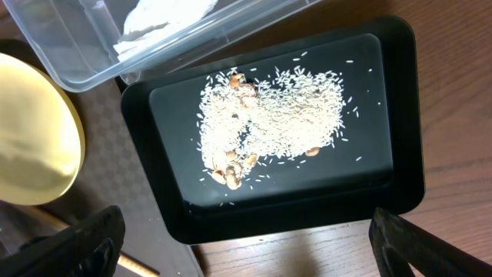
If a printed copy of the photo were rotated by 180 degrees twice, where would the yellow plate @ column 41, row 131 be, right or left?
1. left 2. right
1.
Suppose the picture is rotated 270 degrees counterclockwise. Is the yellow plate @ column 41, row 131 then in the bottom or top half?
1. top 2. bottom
1.
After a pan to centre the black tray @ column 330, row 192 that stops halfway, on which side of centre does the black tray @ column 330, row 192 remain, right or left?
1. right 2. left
1.
